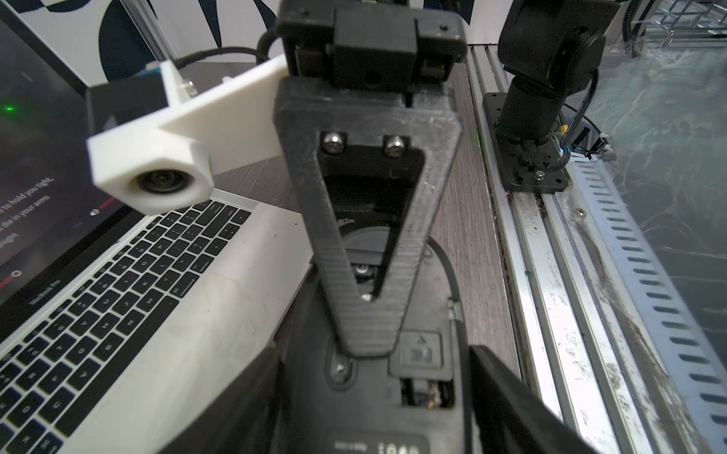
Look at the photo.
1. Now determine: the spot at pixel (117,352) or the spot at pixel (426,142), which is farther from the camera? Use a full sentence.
Checking the spot at pixel (117,352) against the spot at pixel (426,142), the farther from the camera turns out to be the spot at pixel (117,352).
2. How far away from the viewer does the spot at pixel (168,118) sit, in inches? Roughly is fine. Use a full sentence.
The camera sees the spot at pixel (168,118) at a depth of 4 inches.
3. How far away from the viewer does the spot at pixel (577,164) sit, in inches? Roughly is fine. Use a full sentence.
The z-distance from the camera to the spot at pixel (577,164) is 12 inches.
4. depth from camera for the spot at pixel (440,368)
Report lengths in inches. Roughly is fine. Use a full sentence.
Seen from the camera, the spot at pixel (440,368) lies at a depth of 3 inches.
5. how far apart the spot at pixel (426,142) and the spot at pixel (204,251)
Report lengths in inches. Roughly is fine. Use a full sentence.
The 3D distance between the spot at pixel (426,142) and the spot at pixel (204,251) comes to 10 inches.
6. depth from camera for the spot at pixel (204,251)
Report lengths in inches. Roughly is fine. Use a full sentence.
The camera sees the spot at pixel (204,251) at a depth of 10 inches.
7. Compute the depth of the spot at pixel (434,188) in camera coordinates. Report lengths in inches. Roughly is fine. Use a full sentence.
The depth of the spot at pixel (434,188) is 3 inches.
